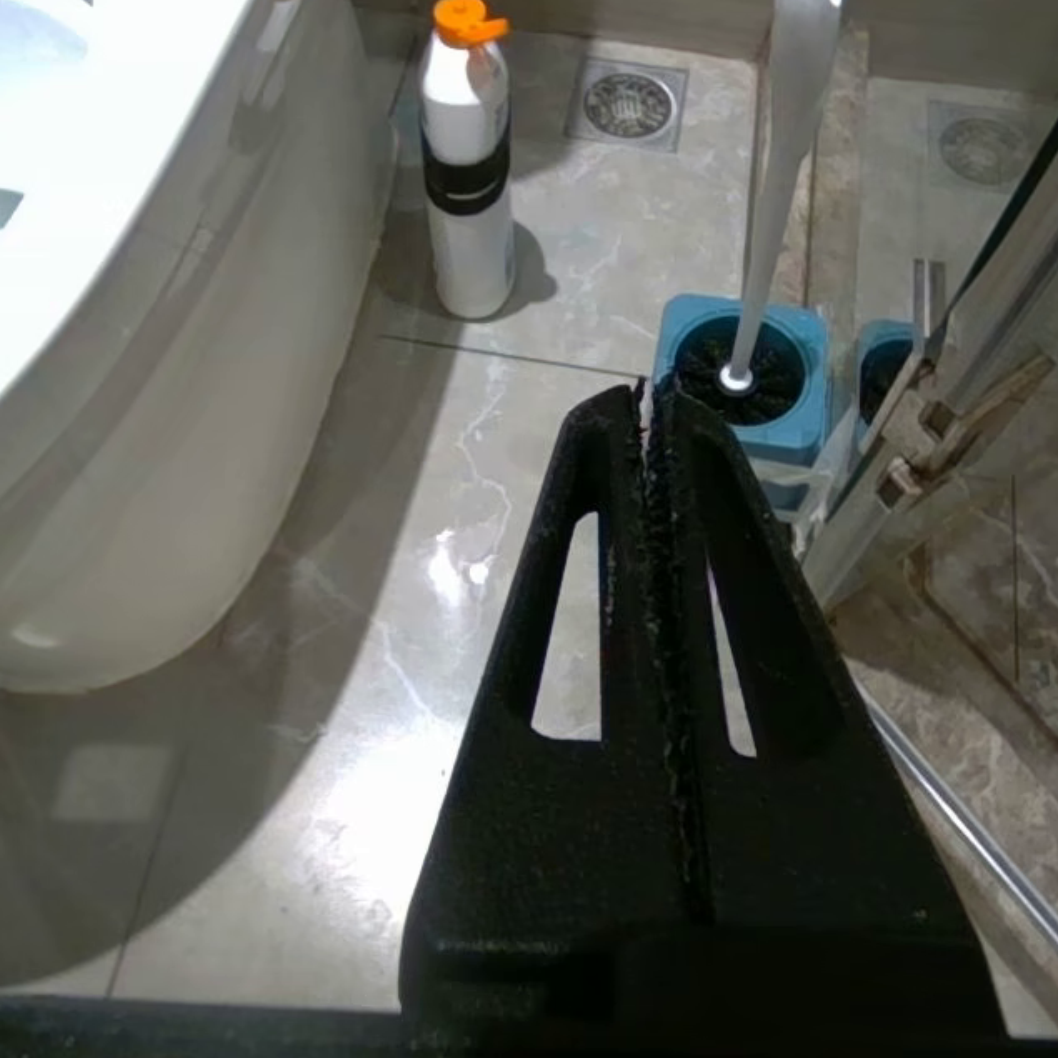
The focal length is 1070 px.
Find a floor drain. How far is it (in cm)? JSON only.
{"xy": [630, 94], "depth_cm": 95.2}
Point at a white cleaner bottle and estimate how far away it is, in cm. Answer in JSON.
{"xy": [467, 69], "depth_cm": 62.1}
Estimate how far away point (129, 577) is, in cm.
61.7
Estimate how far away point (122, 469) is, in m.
0.518
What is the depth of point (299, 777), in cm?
70.6
